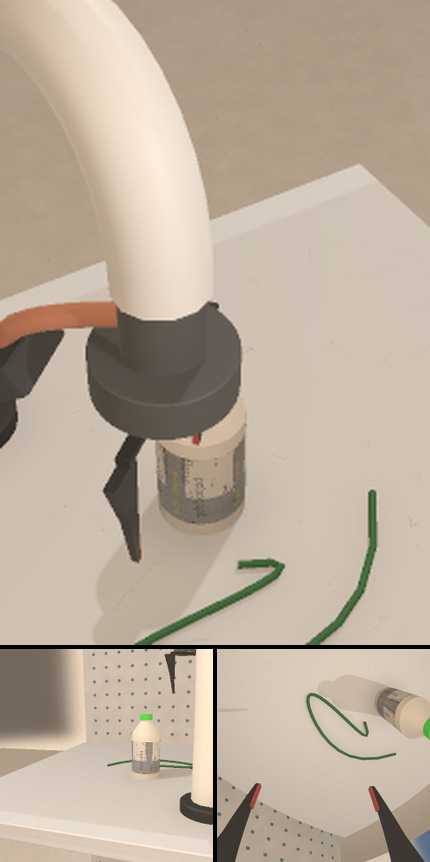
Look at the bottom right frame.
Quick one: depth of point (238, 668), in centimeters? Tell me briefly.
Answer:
Point (238, 668) sits 21 centimeters from the camera.
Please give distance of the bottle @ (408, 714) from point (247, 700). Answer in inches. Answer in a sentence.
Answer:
The real-world distance between the bottle @ (408, 714) and point (247, 700) is approximately 12 inches.
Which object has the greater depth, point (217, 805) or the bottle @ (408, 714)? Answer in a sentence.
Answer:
Checking point (217, 805) against the bottle @ (408, 714), the farther from the camera turns out to be point (217, 805).
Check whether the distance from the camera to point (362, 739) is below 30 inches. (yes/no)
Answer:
yes
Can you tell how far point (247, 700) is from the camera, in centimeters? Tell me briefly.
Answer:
From the lens, point (247, 700) is about 25 centimeters away.
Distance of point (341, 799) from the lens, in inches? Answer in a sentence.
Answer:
From where the picture was taken, point (341, 799) is about 17 inches away.
